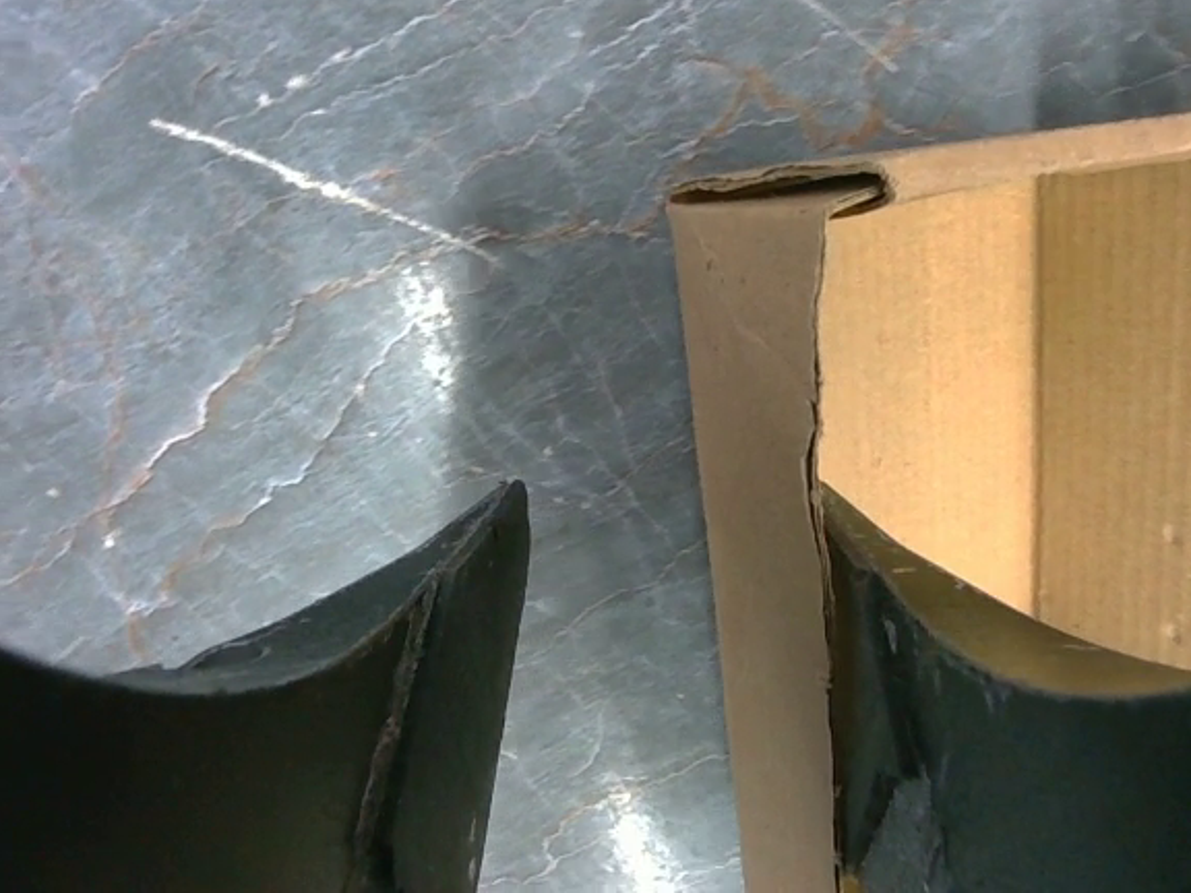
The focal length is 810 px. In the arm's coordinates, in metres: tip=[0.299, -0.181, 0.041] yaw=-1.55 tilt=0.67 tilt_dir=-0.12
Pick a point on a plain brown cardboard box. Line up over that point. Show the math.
Plain brown cardboard box: pixel (1036, 346)
Spot straight below the gripper: (644, 459)
Offset right in the picture ≈ 0.090 m
Offset up in the picture ≈ 0.023 m
Picture right, in the arm's axes = (cos(yaw), sin(yaw)) = (cos(-1.55), sin(-1.55)) = (0.021, -1.000)
Picture up, in the arm's axes = (-sin(yaw), cos(yaw)) = (1.000, 0.021)
Move = offset right × picture right + offset up × picture up = 0.090 × (0.021, -1.000) + 0.023 × (1.000, 0.021) = (0.025, -0.090) m
New position = tip + move = (0.299, -0.181) + (0.025, -0.090) = (0.324, -0.271) m
Distance to move = √(0.025² + (-0.090)²) = 0.093 m
Already lined up (within 0.02 m)? 0.093 ≥ 0.02, so no
